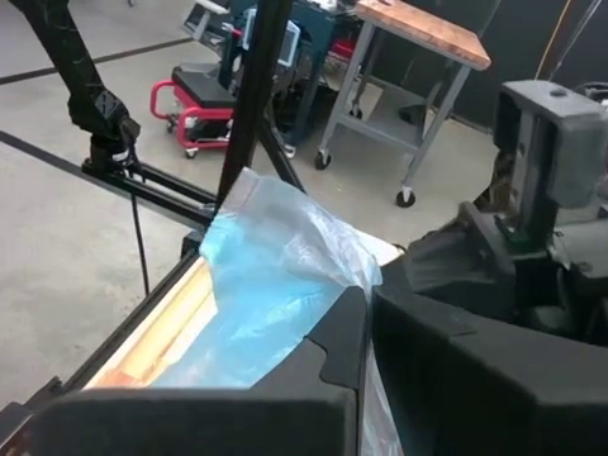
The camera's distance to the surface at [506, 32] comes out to 13 feet.
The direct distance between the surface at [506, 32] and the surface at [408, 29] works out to 9 feet.
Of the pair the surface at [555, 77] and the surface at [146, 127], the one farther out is the surface at [555, 77].
